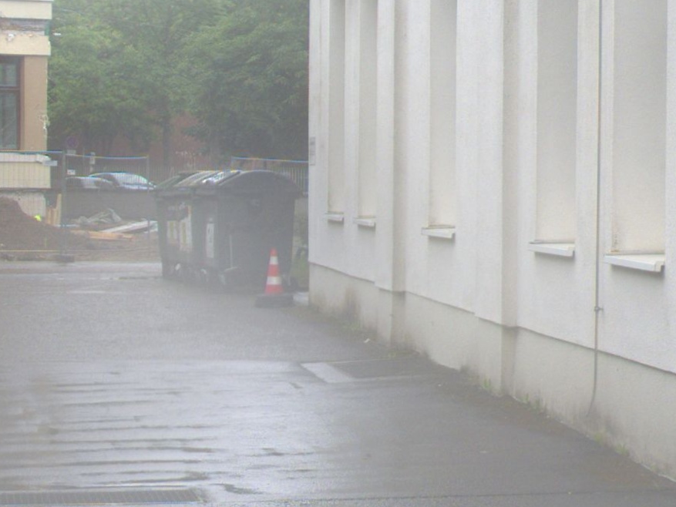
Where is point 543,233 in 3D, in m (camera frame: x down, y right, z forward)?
(-0.13, 1.33, 17.06)

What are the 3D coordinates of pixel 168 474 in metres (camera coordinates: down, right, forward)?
(1.16, -0.90, 14.07)

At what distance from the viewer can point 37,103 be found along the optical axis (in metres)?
70.4

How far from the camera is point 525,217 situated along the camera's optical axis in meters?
17.2

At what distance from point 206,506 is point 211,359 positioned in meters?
8.51

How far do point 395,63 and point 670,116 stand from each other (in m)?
9.80

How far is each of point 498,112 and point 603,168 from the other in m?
3.17

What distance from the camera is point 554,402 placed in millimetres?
16622

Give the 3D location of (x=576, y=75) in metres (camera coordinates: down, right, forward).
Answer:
(-1.12, 1.50, 16.60)

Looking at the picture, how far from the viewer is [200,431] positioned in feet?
52.3

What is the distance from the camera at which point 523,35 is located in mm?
17189

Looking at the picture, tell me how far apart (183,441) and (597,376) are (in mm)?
2482

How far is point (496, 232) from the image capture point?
18.6 m

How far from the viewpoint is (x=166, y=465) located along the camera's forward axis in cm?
1434

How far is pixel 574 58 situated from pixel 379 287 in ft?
26.1

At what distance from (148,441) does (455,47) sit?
19.5 feet

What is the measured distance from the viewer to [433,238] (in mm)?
21365

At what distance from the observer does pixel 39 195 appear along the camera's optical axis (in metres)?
70.3
